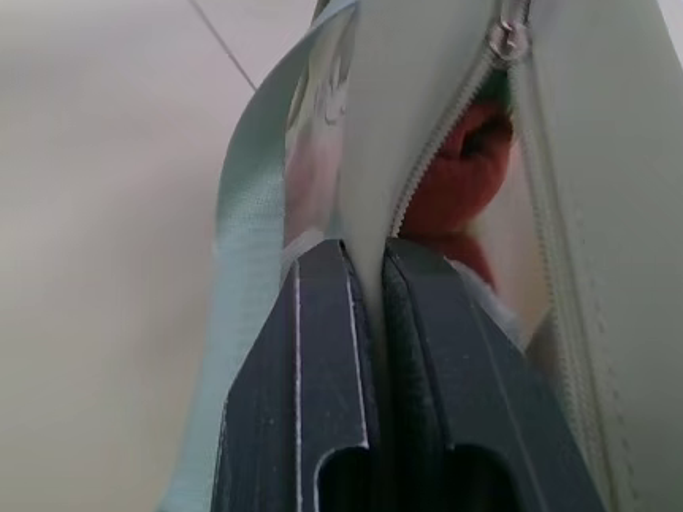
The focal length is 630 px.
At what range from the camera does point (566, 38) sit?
0.11m

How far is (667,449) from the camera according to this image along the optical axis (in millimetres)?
83

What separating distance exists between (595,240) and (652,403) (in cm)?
2.4

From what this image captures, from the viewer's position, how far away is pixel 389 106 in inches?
3.92

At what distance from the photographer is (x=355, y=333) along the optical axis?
6.8 cm

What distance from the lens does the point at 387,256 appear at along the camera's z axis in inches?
3.25

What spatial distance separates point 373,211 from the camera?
9.0cm

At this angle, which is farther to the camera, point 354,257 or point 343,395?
point 354,257

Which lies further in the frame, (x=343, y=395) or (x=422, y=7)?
(x=422, y=7)

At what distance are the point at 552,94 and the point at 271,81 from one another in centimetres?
8.3

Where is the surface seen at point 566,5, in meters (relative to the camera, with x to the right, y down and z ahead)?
(0.041, -0.046, 0.115)

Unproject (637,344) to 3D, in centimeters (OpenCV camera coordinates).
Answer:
(4.1, 1.2, 9.0)

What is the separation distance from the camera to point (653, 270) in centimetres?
9.6

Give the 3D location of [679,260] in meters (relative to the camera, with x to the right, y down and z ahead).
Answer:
(0.050, 0.001, 0.097)

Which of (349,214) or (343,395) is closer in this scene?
(343,395)

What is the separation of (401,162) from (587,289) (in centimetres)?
3.2

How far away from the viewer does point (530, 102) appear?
0.10 meters

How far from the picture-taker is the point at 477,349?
6.6cm

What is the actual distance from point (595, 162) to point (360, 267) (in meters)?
0.04

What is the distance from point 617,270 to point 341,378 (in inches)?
2.07

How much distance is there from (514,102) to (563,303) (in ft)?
0.11
